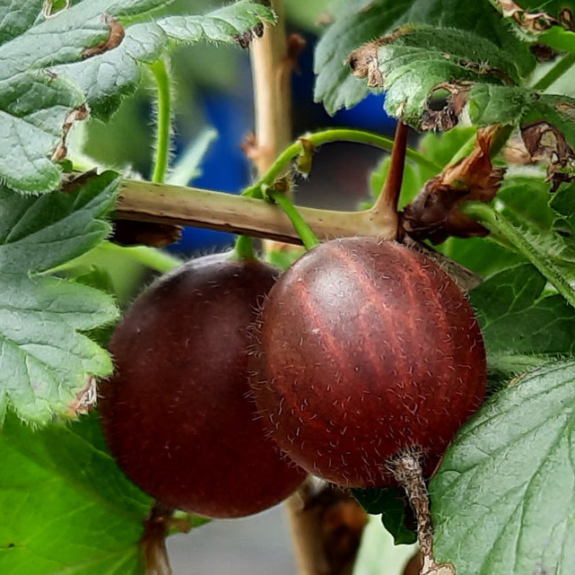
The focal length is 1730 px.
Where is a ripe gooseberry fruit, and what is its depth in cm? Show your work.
Pixel: (195, 392)
Edges: (186, 263), (204, 515)
Size in pixels = √((204 - 186)² + (515 - 263)²) = 253 px
Actual size ≈ 2.2 cm
Distance = focal length · actual size / size in pixels = 1730 · 2.2 / 253 = 15.0 cm
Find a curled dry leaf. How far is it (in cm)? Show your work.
Pixel: (453, 193)
Edges: (417, 237), (497, 127)
Size in pixels = √((497 - 417)² + (237 - 127)²) = 136 px
Actual size ≈ 1.2 cm
Distance = focal length · actual size / size in pixels = 1730 · 1.2 / 136 = 15.3 cm
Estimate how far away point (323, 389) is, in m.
0.132
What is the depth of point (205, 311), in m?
0.148
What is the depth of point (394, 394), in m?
0.131
